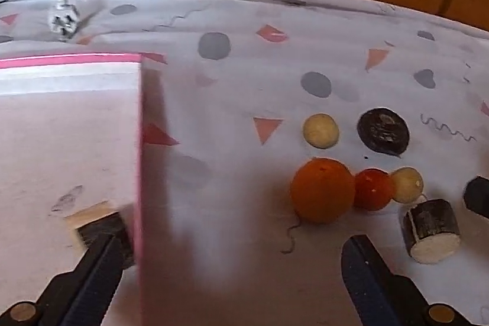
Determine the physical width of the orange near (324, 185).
About 3.8 cm
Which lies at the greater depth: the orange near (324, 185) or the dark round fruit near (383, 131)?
The dark round fruit
